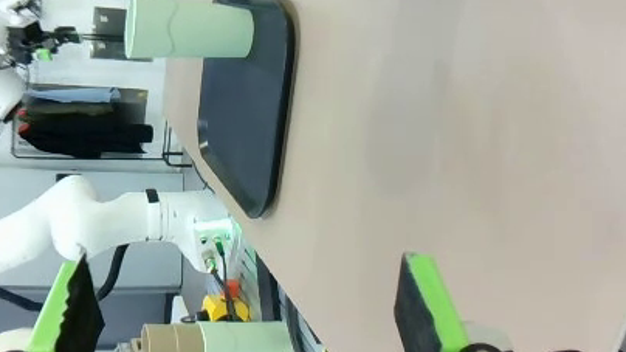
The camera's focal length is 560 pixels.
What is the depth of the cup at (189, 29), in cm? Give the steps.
Real size ≈ 7.1 cm
Opposite edges: (189, 0), (189, 56)
Size in the image = 56 − 0 = 56 px
Depth = focal length × real size / size in the image = 560 × 7.1 / 56 = 71.0 cm
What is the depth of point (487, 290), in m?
0.31
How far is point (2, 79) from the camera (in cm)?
123.4
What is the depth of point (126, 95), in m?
4.51
